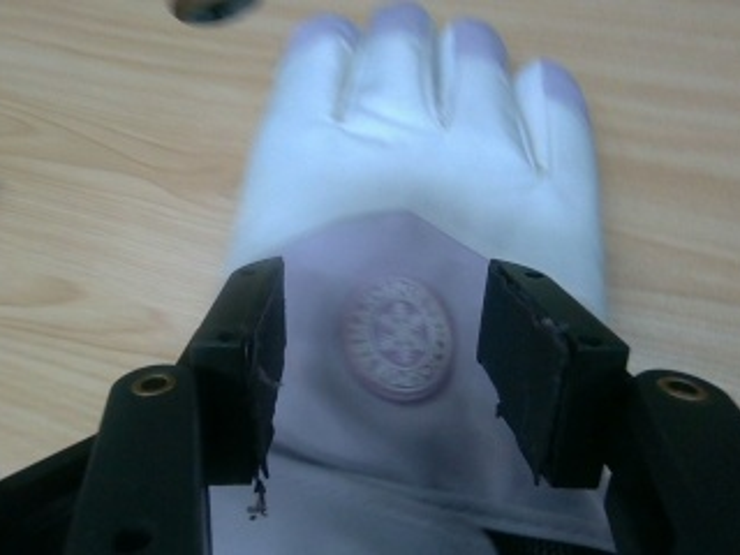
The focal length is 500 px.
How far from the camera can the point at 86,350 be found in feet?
0.524

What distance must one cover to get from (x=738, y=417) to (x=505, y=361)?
1.34 inches

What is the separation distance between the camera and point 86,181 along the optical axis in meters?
0.193

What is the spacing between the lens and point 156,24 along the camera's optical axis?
0.237 meters

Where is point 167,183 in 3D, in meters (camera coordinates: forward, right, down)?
(0.189, -0.078, -0.036)

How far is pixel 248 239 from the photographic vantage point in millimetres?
131

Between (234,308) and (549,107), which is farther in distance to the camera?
(549,107)

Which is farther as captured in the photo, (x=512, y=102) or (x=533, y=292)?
(x=512, y=102)

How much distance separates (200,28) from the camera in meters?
0.232

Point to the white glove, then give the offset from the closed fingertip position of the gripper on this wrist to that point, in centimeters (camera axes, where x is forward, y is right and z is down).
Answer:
(424, 232), offset (1.7, 1.3, -1.8)

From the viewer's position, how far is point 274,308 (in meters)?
0.089

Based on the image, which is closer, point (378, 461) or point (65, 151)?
point (378, 461)

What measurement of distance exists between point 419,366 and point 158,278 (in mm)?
111

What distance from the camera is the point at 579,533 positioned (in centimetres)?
8.5

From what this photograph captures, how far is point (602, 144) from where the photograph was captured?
18.4 centimetres

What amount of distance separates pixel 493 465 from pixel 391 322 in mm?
36

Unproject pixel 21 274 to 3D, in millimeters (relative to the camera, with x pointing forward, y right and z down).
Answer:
(175, -128, -1)

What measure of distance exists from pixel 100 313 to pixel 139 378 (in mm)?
115
